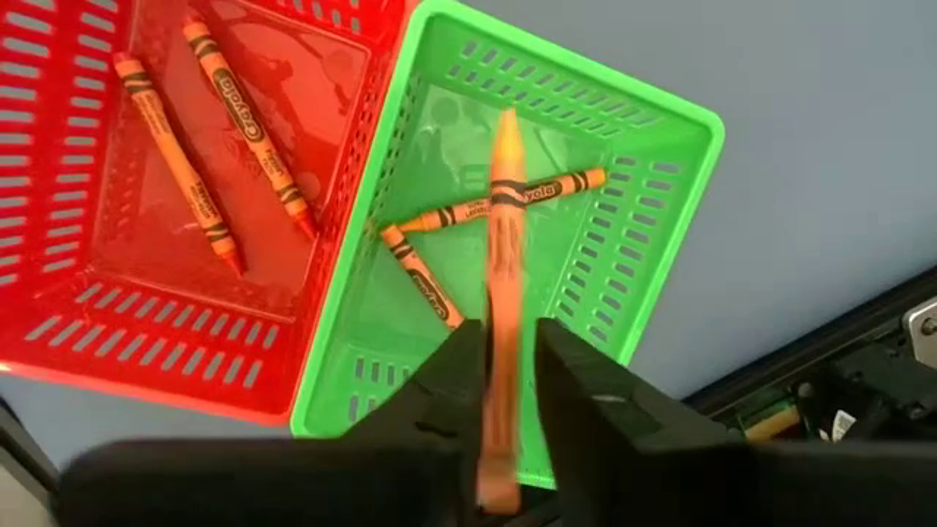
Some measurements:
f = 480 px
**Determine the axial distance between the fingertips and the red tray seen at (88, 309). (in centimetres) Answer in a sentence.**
In the gripper's forward direction, the gap from the tips to the red tray seen at (88, 309) measures 6.6 centimetres.

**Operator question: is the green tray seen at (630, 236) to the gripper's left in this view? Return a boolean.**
false

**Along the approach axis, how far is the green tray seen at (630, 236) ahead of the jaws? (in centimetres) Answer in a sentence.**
Only counting the approach direction, the green tray seen at (630, 236) is forward of the fingertip plane by 8.7 centimetres.

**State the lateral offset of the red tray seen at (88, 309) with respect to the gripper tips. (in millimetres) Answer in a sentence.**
The left/right displacement of the red tray seen at (88, 309) relative to the tool tip is 155 millimetres left.

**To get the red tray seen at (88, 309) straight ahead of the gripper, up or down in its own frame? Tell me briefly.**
You'd move down.

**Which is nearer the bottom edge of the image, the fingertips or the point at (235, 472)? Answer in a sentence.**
The point at (235, 472) is nearer the bottom of the image than the fingertips.

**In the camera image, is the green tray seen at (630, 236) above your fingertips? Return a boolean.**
True.

